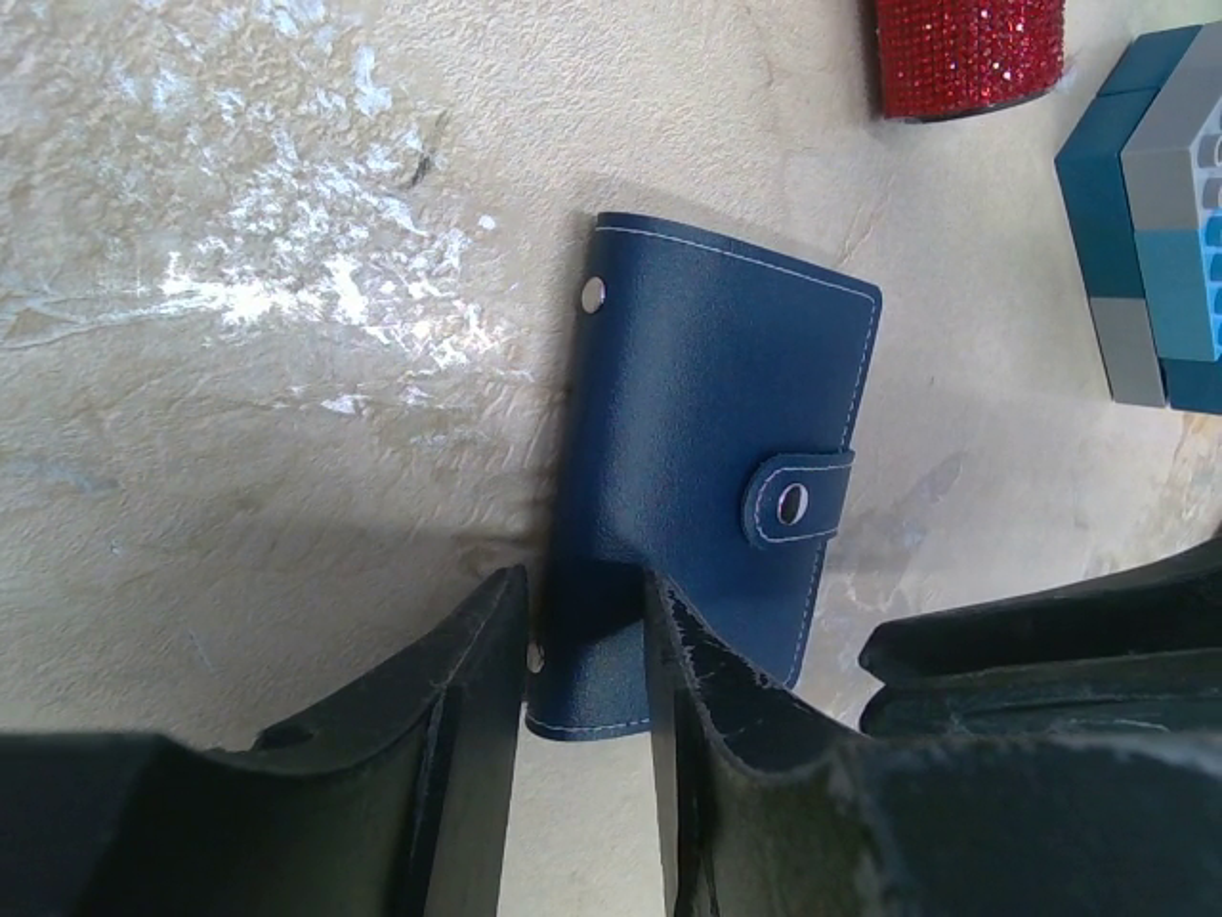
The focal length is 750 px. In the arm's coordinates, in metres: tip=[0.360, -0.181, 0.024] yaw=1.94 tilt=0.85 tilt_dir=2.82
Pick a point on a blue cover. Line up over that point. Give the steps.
Blue cover: pixel (722, 352)
Going straight down, the gripper lands at: (582, 587)
Gap right in the picture ≈ 0.029 m
Gap up in the picture ≈ 0.045 m
Picture right, in the arm's axes = (cos(yaw), sin(yaw)) = (cos(1.94), sin(1.94)) = (-0.361, 0.933)
Picture up, in the arm's axes = (-sin(yaw), cos(yaw)) = (-0.933, -0.361)
Move = gap right · picture right + gap up · picture up = 0.029 · (-0.361, 0.933) + 0.045 · (-0.933, -0.361) = (-0.052, 0.011) m
Target = tip + move = (0.360, -0.181) + (-0.052, 0.011) = (0.308, -0.170) m
Length of the move = √((-0.052)² + 0.011²) = 0.053 m
Lined up to begin with (within 0.02 m)? 0.053 ≥ 0.02, so no
